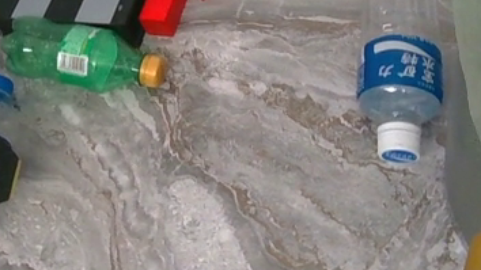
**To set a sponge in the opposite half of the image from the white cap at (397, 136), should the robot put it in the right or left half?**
Left.

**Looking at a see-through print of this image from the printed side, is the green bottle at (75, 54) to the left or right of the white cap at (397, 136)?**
Left.

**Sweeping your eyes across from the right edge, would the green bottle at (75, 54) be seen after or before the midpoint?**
After.

